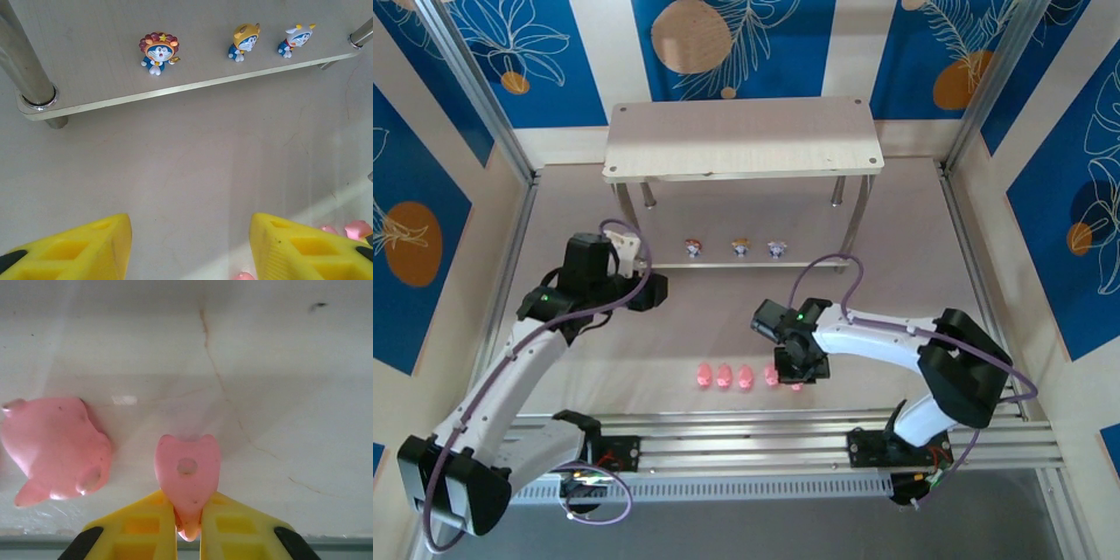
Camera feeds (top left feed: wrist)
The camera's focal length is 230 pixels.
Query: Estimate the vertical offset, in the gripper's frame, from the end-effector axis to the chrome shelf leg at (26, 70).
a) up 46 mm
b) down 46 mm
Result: a
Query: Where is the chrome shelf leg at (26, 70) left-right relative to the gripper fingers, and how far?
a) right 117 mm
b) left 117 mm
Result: b
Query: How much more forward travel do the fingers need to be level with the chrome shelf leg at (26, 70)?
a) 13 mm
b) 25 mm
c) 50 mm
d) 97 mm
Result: d
